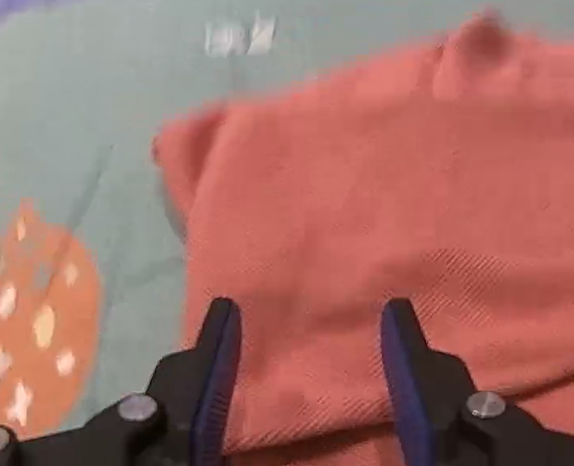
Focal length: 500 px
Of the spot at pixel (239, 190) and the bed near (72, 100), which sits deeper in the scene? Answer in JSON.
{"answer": "bed near (72, 100)"}

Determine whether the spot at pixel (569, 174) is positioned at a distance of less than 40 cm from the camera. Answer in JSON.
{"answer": true}

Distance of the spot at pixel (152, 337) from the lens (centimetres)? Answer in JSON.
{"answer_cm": 16.2}

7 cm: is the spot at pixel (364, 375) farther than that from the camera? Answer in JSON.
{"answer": true}

